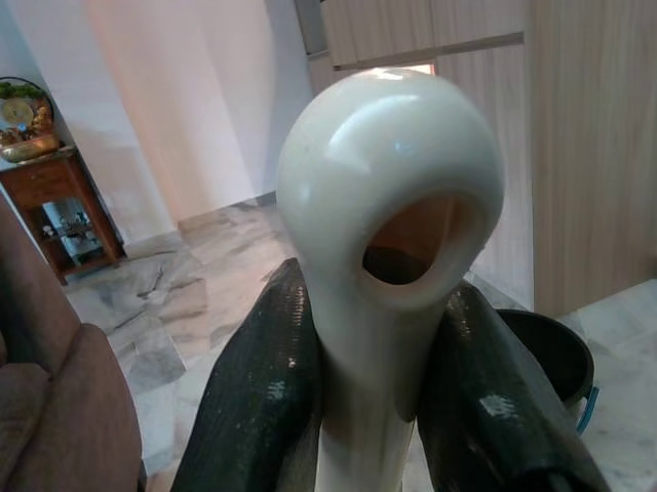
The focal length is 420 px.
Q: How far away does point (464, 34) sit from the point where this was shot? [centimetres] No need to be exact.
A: 111
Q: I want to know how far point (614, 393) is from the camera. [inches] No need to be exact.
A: 39
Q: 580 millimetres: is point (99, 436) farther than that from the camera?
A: Yes.
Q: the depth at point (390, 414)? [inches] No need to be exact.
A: 3
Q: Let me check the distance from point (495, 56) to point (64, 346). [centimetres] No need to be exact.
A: 119
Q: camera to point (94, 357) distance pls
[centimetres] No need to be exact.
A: 91
